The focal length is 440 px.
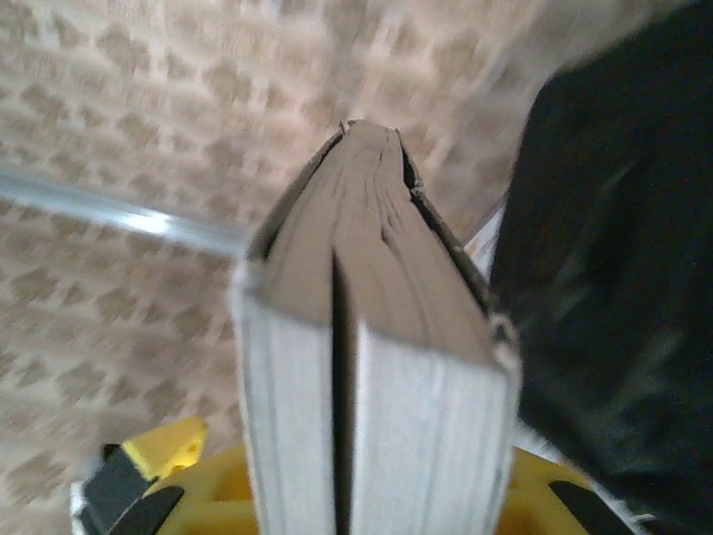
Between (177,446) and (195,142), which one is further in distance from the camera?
(195,142)

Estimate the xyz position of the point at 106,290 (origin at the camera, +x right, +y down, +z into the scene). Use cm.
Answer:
(-45.7, 4.2, 77.8)

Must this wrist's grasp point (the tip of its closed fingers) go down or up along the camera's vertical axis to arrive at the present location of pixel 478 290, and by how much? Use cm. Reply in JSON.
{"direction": "up", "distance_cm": 3.2}

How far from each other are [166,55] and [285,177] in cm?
24.7

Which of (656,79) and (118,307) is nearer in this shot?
(656,79)

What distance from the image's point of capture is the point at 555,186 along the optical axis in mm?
317

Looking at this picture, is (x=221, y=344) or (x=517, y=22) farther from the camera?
(x=221, y=344)

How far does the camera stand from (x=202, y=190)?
0.784 meters

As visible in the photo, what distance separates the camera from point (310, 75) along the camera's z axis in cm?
56.3

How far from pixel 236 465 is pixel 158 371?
2.490ft

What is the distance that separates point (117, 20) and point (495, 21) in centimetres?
45.5

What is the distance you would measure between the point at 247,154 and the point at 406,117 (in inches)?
10.41

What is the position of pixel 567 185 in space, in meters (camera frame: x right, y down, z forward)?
(0.143, -0.056, 0.298)

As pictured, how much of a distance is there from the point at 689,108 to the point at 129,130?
0.720 metres

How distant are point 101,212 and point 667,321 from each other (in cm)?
90.5

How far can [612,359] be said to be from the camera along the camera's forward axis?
9.74 inches

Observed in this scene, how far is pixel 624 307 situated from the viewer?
9.40 inches

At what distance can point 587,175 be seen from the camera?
0.903ft

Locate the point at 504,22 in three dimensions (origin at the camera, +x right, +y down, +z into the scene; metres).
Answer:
(0.159, -0.270, 0.476)

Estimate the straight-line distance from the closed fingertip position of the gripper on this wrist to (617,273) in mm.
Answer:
212

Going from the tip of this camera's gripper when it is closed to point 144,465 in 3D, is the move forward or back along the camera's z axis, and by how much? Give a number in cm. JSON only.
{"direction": "forward", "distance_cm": 11.6}

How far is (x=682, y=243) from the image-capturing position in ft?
0.707

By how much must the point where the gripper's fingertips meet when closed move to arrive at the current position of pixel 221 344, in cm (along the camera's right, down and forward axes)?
(-25.4, 10.6, 70.0)

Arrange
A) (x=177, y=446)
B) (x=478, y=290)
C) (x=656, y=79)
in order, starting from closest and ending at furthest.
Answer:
1. (x=478, y=290)
2. (x=177, y=446)
3. (x=656, y=79)

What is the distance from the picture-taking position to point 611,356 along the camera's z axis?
247 millimetres

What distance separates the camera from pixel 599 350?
0.253 meters

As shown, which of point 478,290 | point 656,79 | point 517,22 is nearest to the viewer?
point 478,290
